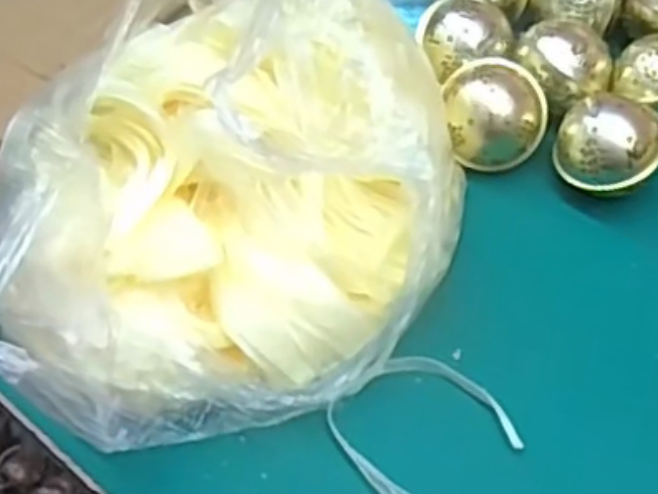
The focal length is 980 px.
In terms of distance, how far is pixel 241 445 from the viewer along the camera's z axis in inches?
18.92

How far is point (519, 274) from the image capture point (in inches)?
21.47

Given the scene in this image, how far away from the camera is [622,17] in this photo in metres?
0.625

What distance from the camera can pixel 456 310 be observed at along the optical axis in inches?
20.80

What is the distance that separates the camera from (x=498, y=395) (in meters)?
0.496

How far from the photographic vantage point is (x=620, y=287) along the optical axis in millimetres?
538

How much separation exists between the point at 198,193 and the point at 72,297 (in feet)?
0.337

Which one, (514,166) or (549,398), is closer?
(549,398)

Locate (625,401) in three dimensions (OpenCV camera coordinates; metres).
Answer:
(0.150, 0.078, 0.493)

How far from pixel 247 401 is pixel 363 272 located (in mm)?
91

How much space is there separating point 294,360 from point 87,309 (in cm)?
10.2

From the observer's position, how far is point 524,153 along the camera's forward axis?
1.856 feet

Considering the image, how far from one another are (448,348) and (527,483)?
0.265ft

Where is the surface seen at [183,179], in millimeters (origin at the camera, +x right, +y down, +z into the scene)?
(-77, -36, 519)

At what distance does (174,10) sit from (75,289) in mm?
203

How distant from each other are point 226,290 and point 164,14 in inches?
7.34

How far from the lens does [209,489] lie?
18.65 inches

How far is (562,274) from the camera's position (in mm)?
544

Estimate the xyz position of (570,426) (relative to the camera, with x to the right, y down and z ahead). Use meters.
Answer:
(0.120, 0.089, 0.483)

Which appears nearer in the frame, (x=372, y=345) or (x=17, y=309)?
(x=17, y=309)

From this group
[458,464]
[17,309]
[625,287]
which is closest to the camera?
[17,309]

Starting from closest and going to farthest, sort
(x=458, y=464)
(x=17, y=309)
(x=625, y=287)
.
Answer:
1. (x=17, y=309)
2. (x=458, y=464)
3. (x=625, y=287)

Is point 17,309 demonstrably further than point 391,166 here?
No
